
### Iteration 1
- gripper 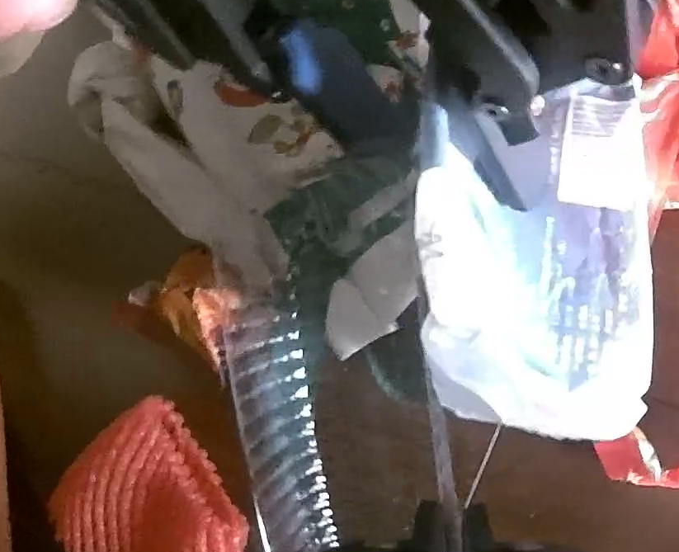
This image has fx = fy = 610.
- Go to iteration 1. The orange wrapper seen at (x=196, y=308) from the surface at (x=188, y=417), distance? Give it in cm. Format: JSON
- {"estimate_cm": 5.7}

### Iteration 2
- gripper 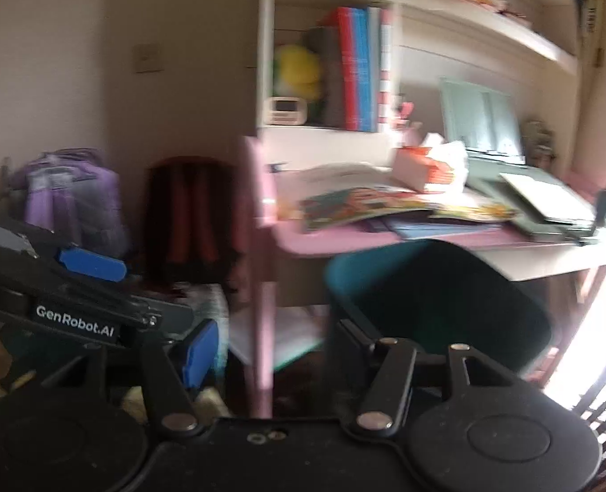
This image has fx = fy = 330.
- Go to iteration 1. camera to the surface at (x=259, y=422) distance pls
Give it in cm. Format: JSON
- {"estimate_cm": 19.9}
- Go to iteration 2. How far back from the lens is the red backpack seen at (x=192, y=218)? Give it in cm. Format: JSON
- {"estimate_cm": 84.0}
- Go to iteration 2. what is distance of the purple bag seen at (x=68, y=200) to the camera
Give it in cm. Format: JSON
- {"estimate_cm": 61.9}
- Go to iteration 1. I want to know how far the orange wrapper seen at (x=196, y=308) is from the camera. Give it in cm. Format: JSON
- {"estimate_cm": 20.8}
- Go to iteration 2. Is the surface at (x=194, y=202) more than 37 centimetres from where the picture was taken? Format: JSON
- {"estimate": true}
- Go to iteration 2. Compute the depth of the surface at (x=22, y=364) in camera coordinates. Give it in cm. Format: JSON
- {"estimate_cm": 53.7}
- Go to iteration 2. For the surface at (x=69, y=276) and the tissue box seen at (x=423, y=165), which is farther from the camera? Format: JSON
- {"estimate": "tissue box seen at (x=423, y=165)"}
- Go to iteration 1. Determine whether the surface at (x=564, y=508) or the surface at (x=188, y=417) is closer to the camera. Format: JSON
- {"estimate": "surface at (x=564, y=508)"}
